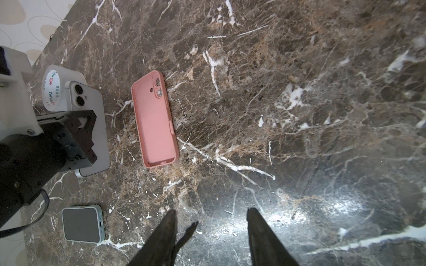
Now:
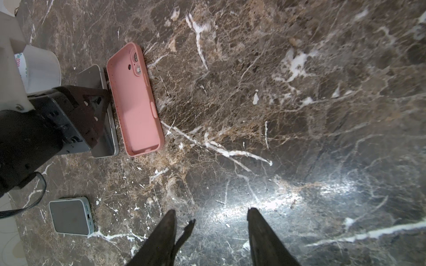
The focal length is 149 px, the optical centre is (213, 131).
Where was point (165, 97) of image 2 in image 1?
[181, 117]
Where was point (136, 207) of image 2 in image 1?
[148, 215]
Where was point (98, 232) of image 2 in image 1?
[108, 240]
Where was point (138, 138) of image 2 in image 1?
[155, 151]
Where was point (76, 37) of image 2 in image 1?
[104, 62]
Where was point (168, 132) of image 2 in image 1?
[183, 147]
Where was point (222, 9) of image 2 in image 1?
[233, 49]
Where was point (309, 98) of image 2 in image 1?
[305, 124]
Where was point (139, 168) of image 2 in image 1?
[154, 179]
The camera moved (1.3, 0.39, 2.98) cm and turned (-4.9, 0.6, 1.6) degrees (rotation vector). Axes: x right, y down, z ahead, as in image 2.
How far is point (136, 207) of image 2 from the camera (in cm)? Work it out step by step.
Same point in image 1: (148, 215)
Lens distortion: small, but non-square pixels can throw off triangulation
Estimated depth ≈ 25.2 cm
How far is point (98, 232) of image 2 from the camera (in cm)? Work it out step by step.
Same point in image 1: (108, 240)
Lens distortion: small, but non-square pixels can throw off triangulation
Estimated depth ≈ 30.5 cm
